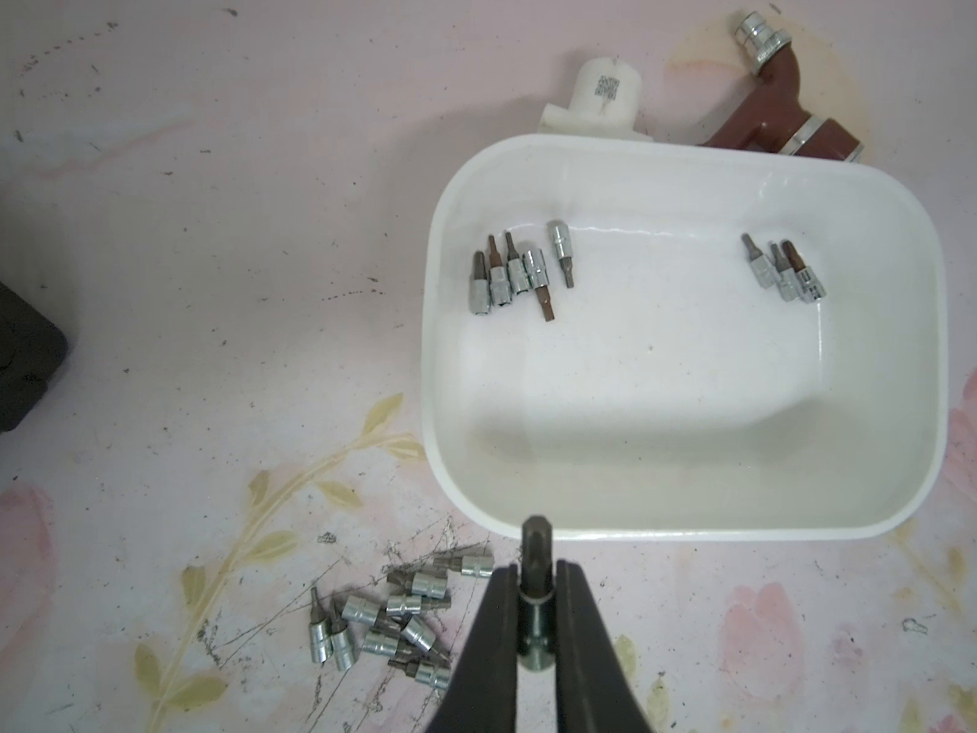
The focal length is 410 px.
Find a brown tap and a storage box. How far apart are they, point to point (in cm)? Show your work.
Brown tap: pixel (776, 120), depth ≈ 23.7 cm
Storage box: pixel (654, 443), depth ≈ 24.5 cm
Offset across the image ≈ 18.9 cm
Depth offset = 24.5 − 23.7 = 0.8 cm
Straight-line distance = √(offset across the image² + depth offset²) = √(18.9² + 0.8²) = 18.9 cm
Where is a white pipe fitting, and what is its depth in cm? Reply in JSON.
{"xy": [604, 95], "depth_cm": 21.3}
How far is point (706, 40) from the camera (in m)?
0.260
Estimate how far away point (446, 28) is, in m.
0.244
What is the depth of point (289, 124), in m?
0.233
